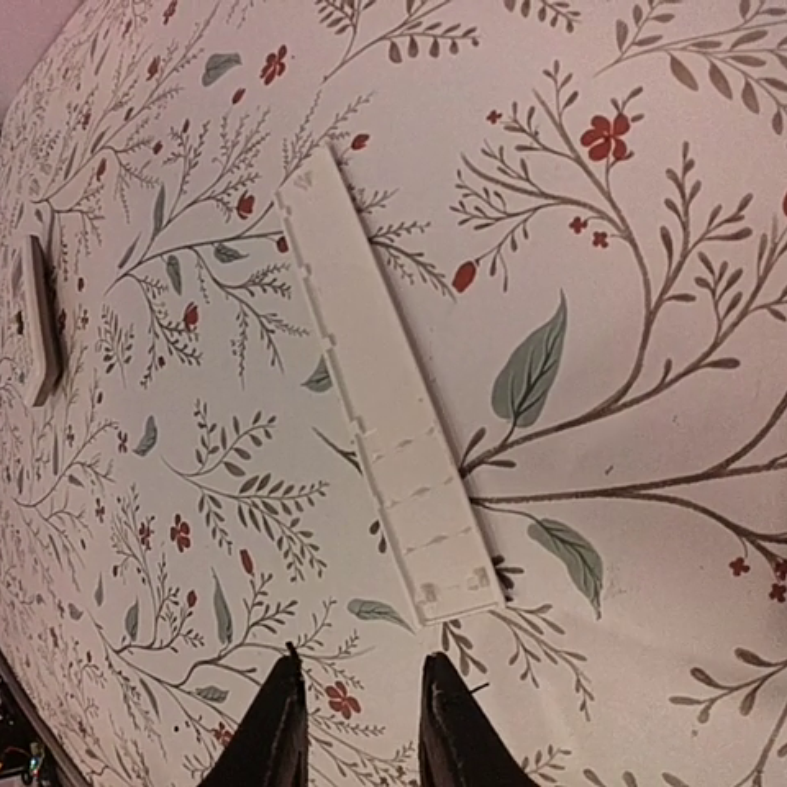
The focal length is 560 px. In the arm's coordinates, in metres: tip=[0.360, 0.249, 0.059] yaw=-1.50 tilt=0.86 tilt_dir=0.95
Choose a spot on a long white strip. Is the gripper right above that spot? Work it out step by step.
Long white strip: pixel (425, 512)
Spot straight below the gripper: (494, 604)
Offset right in the picture ≈ -0.020 m
Offset up in the picture ≈ 0.023 m
Picture right, in the arm's axes = (cos(yaw), sin(yaw)) = (cos(-1.50), sin(-1.50)) = (0.071, -0.997)
Picture up, in the arm's axes = (-sin(yaw), cos(yaw)) = (0.997, 0.071)
Move = offset right × picture right + offset up × picture up = -0.020 × (0.071, -0.997) + 0.023 × (0.997, 0.071) = (0.022, 0.022) m
Goal = tip + move = (0.360, 0.249) + (0.022, 0.022) = (0.382, 0.271) m
Length of the move = √(0.022² + 0.022²) = 0.031 m
Lined up (within 0.02 m)? 0.031 ≥ 0.02, so no
